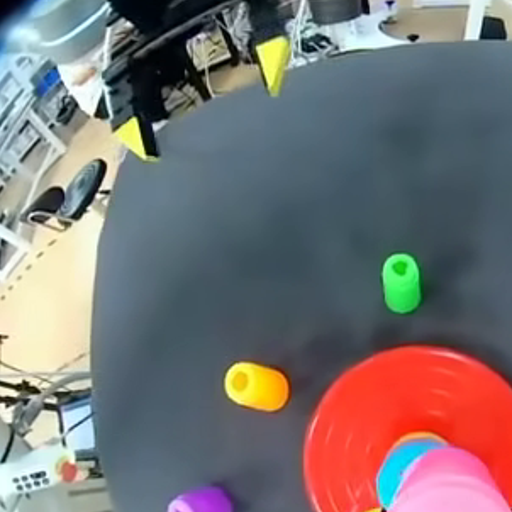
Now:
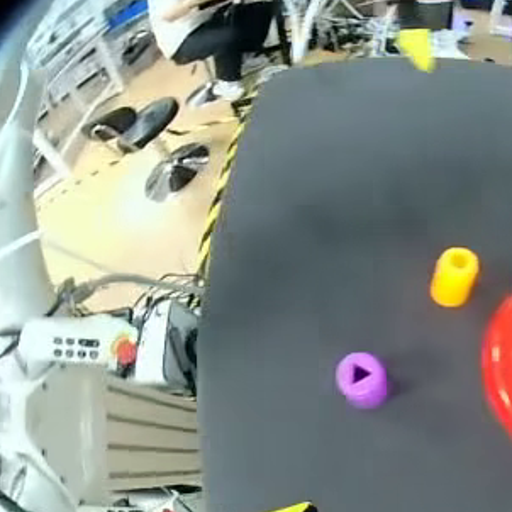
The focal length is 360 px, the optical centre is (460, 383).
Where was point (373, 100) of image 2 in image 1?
[202, 161]
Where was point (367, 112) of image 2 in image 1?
[194, 180]
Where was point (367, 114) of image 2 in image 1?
[193, 182]
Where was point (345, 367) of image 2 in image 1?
out of view
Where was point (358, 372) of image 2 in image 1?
out of view
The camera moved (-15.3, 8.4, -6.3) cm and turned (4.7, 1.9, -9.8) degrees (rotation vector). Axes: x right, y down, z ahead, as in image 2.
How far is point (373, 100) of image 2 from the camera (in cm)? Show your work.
Match in image 1: (202, 161)
Lens distortion: too large to triangulate
Estimated depth ≈ 35.3 cm
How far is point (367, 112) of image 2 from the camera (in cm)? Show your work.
Match in image 1: (194, 180)
Lens distortion: too large to triangulate
Estimated depth ≈ 34.6 cm
